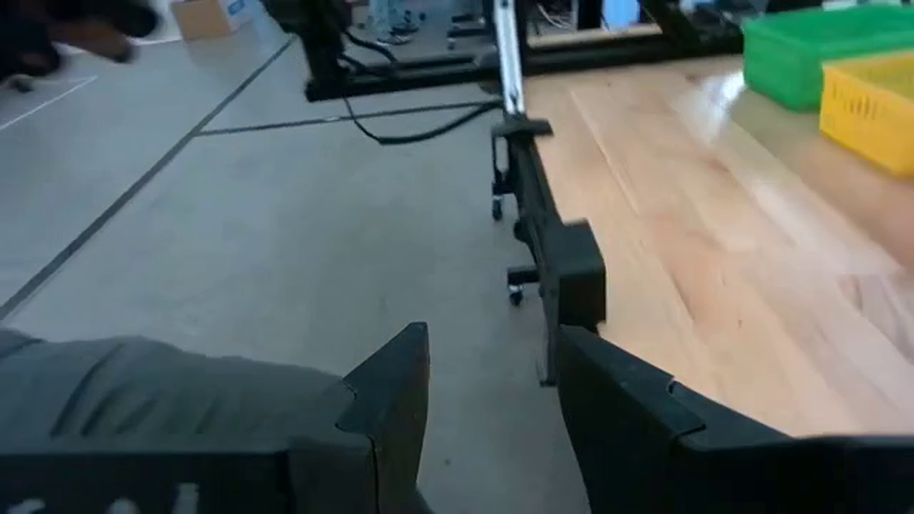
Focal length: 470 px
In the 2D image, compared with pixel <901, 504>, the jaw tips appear higher.
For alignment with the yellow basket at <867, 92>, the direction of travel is right.
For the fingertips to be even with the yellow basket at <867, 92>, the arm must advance 275 millimetres.
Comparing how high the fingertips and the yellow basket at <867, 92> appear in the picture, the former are lower.
